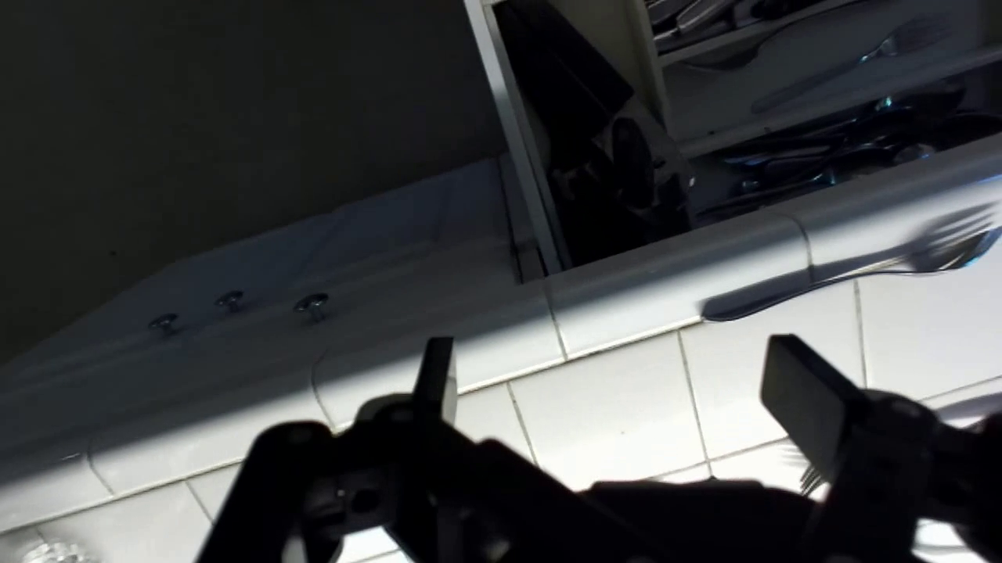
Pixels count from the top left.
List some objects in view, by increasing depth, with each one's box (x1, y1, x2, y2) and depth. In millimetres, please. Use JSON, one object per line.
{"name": "silver spoon", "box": [703, 228, 1002, 322], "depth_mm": 343}
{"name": "silver fork", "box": [751, 14, 950, 113], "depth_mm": 457}
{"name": "black plastic object", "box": [494, 0, 634, 139], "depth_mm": 470}
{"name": "black plastic object", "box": [611, 118, 654, 208], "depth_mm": 478}
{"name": "open white drawer", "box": [466, 0, 1002, 274], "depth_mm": 479}

